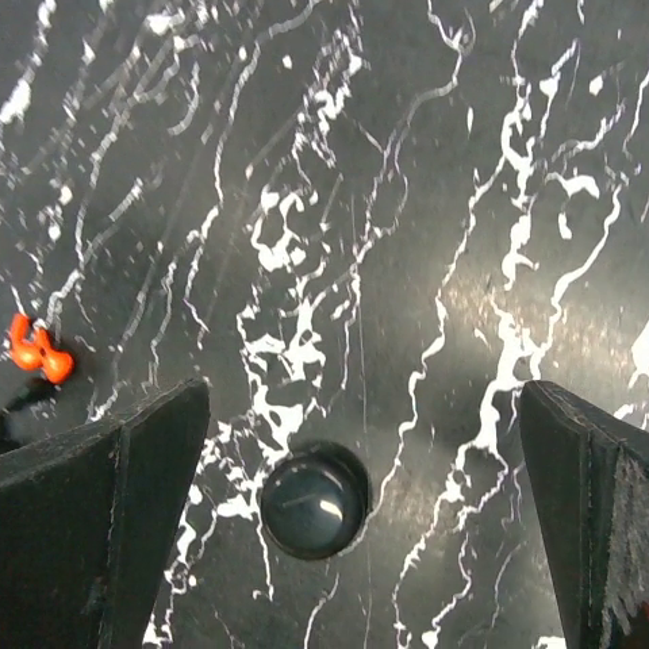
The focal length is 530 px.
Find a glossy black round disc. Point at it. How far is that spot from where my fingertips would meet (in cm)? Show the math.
Where the fingertips would meet: at (362, 389), depth ~ 14.9 cm
Glossy black round disc: at (317, 492), depth ~ 24.0 cm
Ahead = object depth - fingertip depth = 24.0 - 14.9 = 9.1 cm
Right of the fingertips ~ -2.6 cm
Down from the fingertips ~ 5.7 cm
Straight-line distance = sqrt(ahead**2 + right**2 + down**2) = sqrt(9.1**2 + (-2.6)**2 + 5.7**2) = 11.0 cm
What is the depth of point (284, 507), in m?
0.24
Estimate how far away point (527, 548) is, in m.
0.24
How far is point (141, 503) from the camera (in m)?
0.11
